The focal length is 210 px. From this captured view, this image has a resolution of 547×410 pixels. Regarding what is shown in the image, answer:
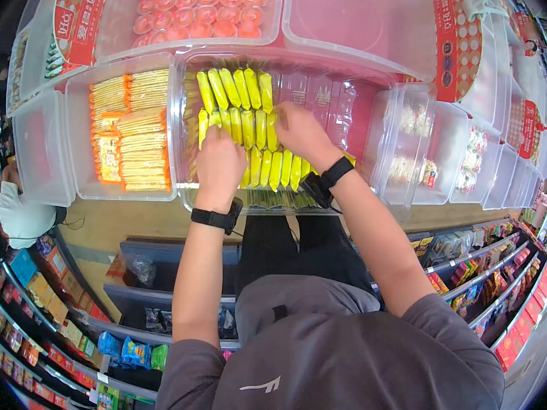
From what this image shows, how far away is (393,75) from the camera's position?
341mm

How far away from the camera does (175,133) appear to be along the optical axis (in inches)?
13.86

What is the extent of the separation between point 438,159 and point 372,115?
1.009 ft

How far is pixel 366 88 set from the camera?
477mm

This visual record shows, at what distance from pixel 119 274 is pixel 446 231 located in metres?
3.38

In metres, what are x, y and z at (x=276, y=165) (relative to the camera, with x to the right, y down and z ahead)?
(0.008, -0.090, 0.483)

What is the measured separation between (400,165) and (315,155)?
0.33 metres

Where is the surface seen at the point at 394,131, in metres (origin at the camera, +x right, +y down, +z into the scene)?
(0.271, -0.163, 0.402)

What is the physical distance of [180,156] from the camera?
37.9cm

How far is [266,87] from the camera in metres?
0.39

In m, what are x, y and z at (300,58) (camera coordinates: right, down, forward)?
(0.046, -0.257, 0.311)

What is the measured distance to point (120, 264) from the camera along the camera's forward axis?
4.442 feet

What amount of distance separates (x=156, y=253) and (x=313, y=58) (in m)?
1.46

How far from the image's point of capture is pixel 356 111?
50.2cm

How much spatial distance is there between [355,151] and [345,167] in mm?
243

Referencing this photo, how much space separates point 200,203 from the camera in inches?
13.04

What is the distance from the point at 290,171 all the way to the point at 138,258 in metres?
1.34

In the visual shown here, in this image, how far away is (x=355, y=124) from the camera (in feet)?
1.69
